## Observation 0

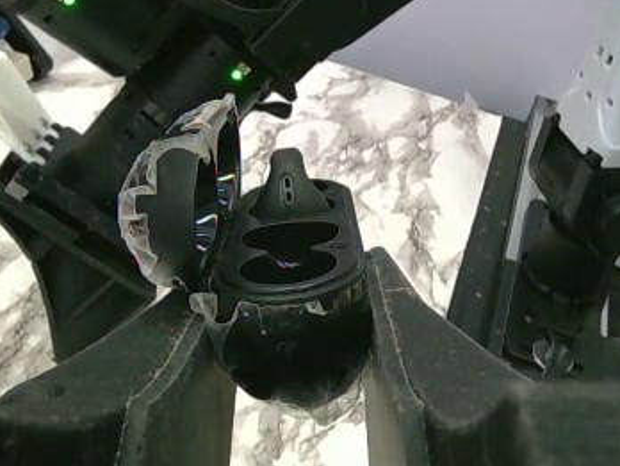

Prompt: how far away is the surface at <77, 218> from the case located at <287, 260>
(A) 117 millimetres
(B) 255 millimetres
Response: (B) 255 millimetres

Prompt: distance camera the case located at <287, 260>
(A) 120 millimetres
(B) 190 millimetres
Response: (A) 120 millimetres

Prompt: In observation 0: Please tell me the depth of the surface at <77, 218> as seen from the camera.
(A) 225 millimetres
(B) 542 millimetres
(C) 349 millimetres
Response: (C) 349 millimetres

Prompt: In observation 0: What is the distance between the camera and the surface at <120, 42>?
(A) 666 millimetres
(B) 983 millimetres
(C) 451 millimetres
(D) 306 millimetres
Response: (D) 306 millimetres

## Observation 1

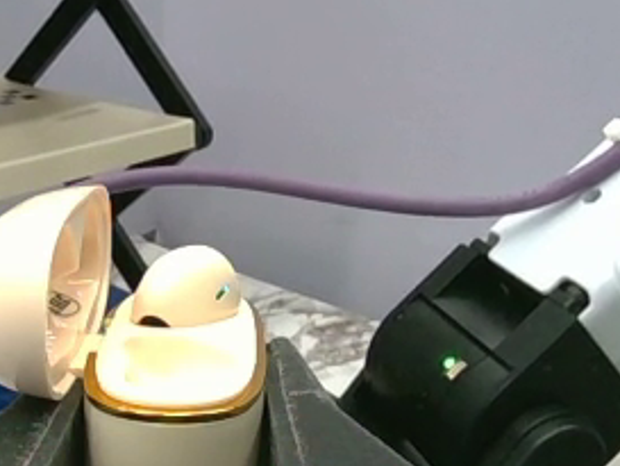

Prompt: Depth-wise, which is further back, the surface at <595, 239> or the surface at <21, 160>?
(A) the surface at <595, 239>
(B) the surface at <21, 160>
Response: (B) the surface at <21, 160>

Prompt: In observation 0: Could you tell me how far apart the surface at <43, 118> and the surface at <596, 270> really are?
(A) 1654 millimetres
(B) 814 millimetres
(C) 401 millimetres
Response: (C) 401 millimetres

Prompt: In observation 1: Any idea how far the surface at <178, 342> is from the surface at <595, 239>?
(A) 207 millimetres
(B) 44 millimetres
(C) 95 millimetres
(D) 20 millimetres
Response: (A) 207 millimetres

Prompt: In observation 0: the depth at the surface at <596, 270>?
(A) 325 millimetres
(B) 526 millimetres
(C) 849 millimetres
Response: (B) 526 millimetres

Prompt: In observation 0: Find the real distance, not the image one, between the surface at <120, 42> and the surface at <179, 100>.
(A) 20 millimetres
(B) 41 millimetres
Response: (B) 41 millimetres

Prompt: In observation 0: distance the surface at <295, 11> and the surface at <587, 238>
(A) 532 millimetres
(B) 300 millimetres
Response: (B) 300 millimetres

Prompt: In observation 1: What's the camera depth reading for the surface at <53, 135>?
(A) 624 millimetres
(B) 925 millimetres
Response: (A) 624 millimetres

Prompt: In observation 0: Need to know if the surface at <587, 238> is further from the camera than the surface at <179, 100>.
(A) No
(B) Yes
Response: (B) Yes

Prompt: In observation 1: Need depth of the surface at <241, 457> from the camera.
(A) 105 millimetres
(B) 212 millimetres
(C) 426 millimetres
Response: (A) 105 millimetres

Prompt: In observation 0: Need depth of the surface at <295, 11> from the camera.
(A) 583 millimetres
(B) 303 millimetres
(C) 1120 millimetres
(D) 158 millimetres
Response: (B) 303 millimetres

